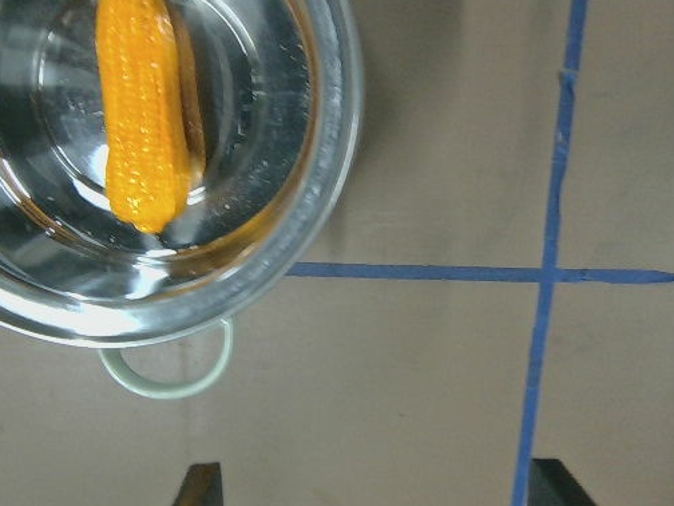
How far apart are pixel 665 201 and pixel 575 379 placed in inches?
5.35

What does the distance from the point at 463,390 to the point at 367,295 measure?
10.0 centimetres

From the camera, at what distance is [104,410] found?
1.496 feet

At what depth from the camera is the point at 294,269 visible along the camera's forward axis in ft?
1.394

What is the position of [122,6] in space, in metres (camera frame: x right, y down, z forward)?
(-0.110, -0.126, 0.315)

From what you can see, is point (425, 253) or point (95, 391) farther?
point (95, 391)

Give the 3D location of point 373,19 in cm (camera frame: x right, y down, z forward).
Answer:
(2.3, -14.4, 38.3)

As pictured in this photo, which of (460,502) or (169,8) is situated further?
(460,502)

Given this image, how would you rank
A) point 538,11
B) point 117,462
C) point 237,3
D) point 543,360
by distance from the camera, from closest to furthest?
point 237,3, point 538,11, point 543,360, point 117,462

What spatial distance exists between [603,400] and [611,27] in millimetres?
253

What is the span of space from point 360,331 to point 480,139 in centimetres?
15.3

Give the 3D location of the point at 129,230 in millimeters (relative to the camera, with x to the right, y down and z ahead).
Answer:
(-128, -14, 378)

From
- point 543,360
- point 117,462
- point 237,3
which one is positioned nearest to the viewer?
point 237,3

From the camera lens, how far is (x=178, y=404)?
45.3 centimetres

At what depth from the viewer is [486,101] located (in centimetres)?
39.4

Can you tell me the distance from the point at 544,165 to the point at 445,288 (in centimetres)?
10.4

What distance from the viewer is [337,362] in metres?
0.441

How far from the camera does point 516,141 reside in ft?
1.313

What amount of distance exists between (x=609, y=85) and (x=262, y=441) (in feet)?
1.118

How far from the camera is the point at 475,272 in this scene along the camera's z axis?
0.422 meters

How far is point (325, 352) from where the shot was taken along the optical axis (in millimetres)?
440

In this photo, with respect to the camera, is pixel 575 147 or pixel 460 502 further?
pixel 460 502

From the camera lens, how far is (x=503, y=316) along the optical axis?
430mm
